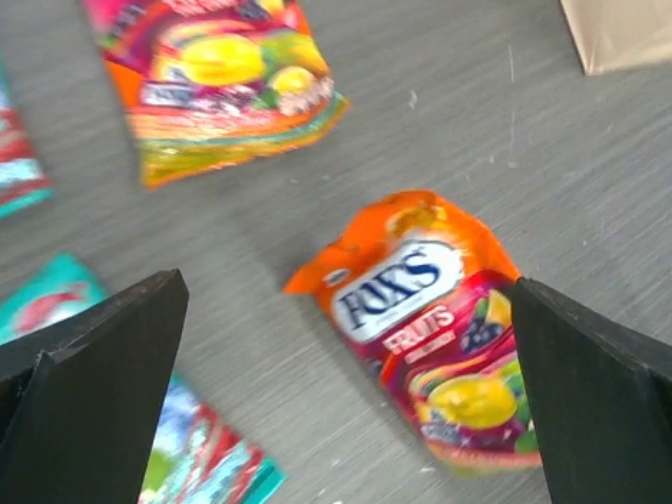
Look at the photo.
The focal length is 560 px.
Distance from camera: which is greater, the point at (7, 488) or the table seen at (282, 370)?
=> The table seen at (282, 370).
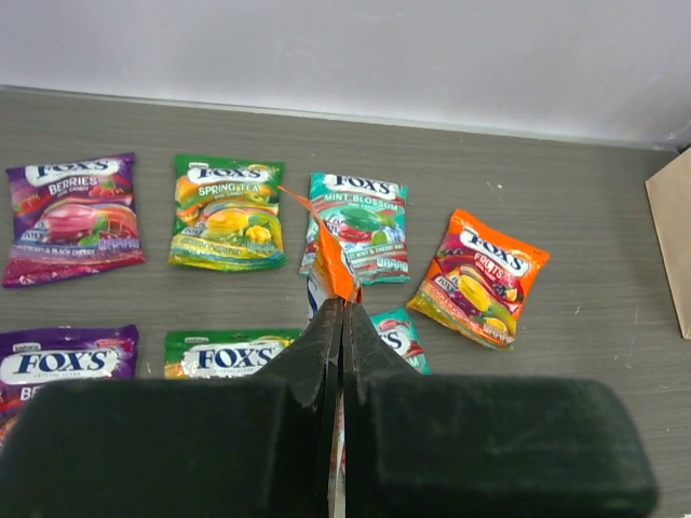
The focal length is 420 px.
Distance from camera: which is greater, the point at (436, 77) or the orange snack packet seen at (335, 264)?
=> The point at (436, 77).
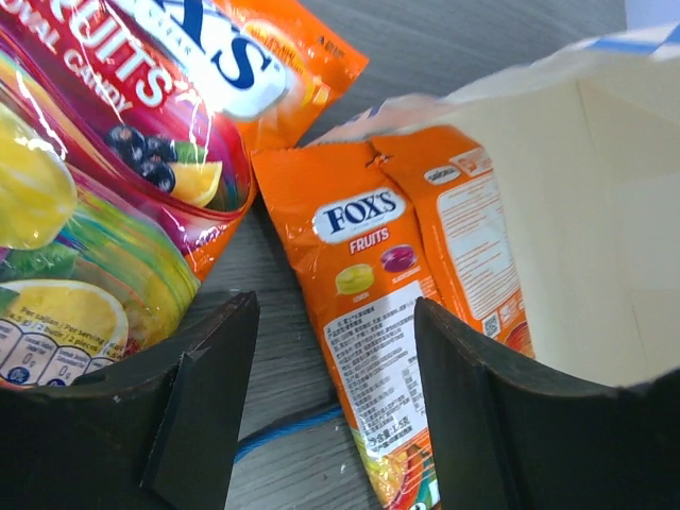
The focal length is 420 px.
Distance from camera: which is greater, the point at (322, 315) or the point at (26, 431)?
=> The point at (322, 315).
